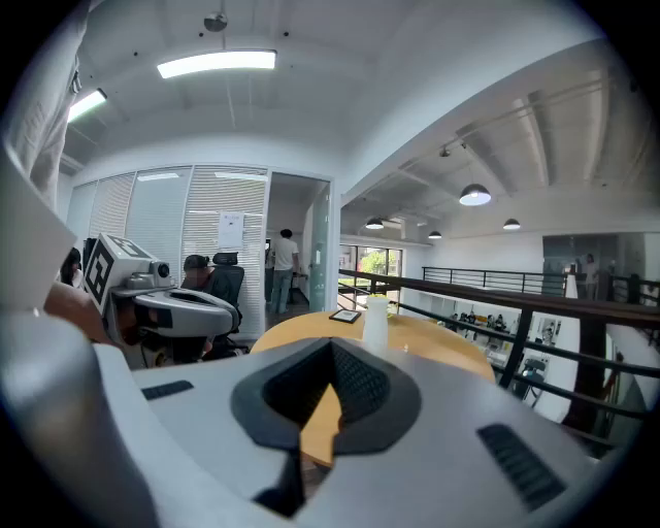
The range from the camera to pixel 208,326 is 0.4 ft.
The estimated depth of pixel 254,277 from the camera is 5.8 ft.
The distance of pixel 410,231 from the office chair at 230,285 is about 15.3 ft.
